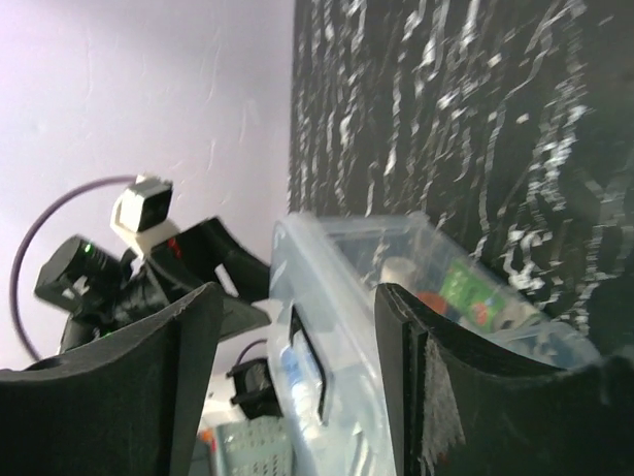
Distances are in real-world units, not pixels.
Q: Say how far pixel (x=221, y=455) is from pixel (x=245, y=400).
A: around 0.385 meters
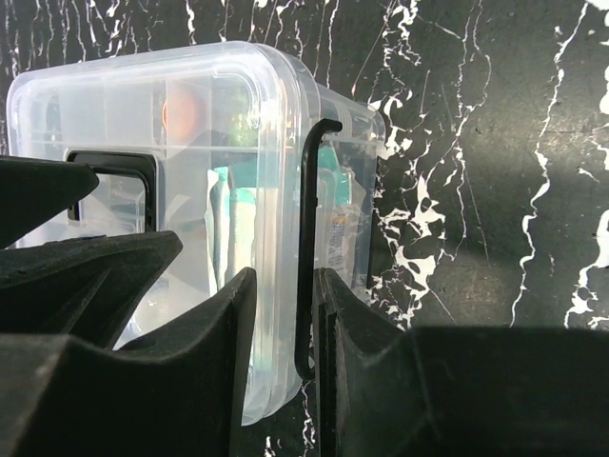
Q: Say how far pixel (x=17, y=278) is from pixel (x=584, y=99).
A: around 0.259 meters
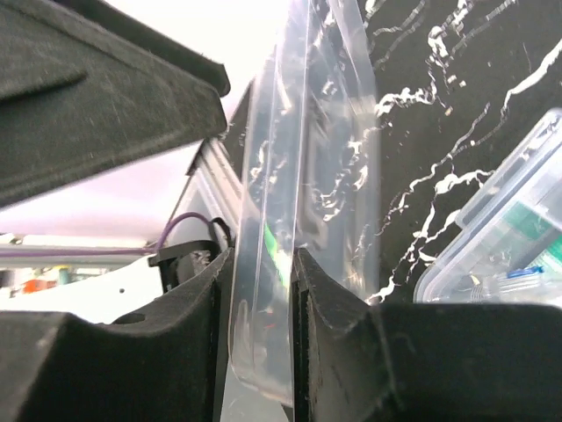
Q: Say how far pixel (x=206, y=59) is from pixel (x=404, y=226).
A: around 0.226 meters
